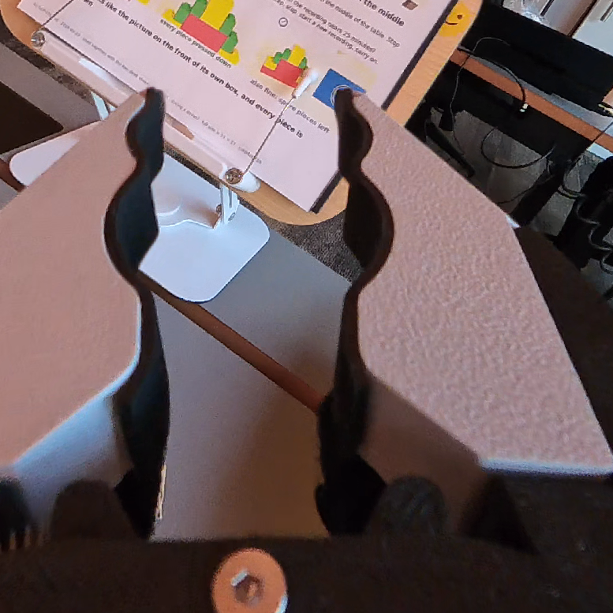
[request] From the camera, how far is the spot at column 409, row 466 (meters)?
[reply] 0.076 m
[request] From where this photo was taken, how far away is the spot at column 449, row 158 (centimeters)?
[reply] 277.4 cm
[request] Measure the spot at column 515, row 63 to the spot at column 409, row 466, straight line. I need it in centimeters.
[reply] 162.0 cm
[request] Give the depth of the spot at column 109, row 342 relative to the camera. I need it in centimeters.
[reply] 7.8 cm
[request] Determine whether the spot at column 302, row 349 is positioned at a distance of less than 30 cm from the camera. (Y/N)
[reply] N
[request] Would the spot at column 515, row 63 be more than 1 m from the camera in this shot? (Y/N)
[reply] Y
